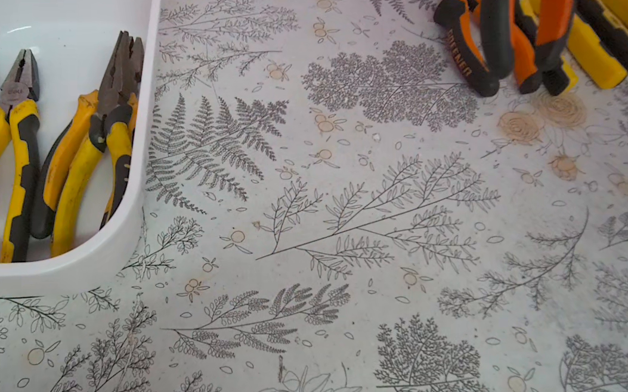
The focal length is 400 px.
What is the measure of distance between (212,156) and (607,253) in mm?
245

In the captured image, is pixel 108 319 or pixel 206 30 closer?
pixel 108 319

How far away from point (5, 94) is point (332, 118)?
0.236 metres

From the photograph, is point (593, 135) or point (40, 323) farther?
point (593, 135)

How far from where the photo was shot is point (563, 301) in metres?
0.263

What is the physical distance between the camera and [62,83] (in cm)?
27.5

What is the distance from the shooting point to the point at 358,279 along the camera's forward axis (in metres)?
0.246

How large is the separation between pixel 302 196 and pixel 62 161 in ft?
0.513

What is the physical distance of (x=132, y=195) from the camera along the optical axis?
6.99 inches

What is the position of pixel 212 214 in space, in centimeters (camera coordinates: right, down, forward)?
(-6.6, 1.2, 24.8)

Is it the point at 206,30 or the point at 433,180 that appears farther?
the point at 206,30

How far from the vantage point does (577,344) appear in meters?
0.251

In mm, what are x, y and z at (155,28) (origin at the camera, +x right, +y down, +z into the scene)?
(-95, -94, 229)

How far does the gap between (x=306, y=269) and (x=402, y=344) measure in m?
0.063

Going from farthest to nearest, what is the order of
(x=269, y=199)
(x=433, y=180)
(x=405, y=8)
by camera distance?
(x=405, y=8), (x=433, y=180), (x=269, y=199)

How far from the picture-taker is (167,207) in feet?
0.801

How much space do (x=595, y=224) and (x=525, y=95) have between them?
0.329 ft

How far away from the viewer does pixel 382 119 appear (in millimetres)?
309

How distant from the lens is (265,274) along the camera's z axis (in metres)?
0.236

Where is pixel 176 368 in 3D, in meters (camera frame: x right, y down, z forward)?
(-0.073, 0.087, 0.200)

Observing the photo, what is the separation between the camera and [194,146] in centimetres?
27.0

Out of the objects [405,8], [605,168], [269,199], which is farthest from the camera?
[405,8]

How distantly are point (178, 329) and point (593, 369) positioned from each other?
0.722 ft
